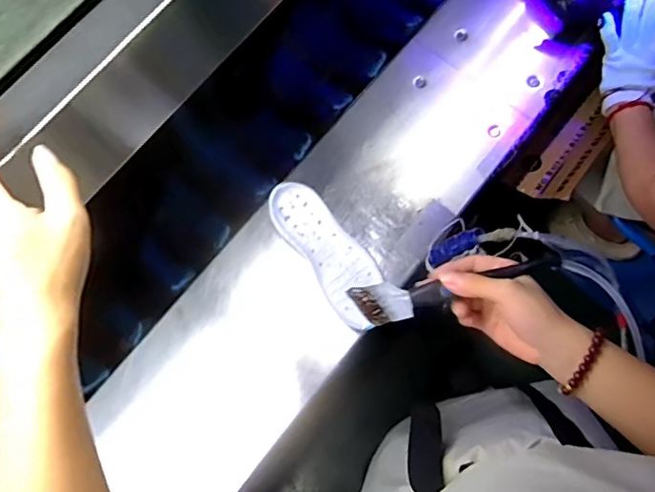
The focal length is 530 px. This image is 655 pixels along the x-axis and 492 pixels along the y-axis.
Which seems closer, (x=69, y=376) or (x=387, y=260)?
(x=69, y=376)

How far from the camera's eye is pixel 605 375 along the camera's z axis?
1.295ft

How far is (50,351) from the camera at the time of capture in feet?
1.072

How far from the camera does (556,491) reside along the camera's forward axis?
26.4cm

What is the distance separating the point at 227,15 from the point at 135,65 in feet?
0.548

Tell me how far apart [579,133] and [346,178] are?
425 millimetres

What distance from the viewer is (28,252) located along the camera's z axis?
33.6 cm

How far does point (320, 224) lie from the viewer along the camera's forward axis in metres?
0.760

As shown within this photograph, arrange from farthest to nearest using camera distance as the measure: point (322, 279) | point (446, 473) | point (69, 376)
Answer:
point (322, 279), point (446, 473), point (69, 376)

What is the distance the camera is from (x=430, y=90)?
821mm

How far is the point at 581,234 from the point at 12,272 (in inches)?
43.67

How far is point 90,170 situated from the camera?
2.704ft

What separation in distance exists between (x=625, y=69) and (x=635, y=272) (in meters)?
0.544

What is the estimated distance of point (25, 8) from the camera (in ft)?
1.393

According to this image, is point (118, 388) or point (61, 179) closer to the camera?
point (61, 179)

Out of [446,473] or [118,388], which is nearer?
[446,473]

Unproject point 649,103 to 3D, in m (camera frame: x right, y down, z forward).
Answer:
(0.479, -0.212, 0.761)

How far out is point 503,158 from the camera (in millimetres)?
784

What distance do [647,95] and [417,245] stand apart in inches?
16.79

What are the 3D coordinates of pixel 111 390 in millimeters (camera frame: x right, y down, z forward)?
(-289, 194, 745)

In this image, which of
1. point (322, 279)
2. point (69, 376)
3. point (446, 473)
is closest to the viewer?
point (69, 376)

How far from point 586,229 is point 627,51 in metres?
0.478

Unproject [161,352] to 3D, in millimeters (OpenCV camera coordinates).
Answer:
(-231, 148, 769)
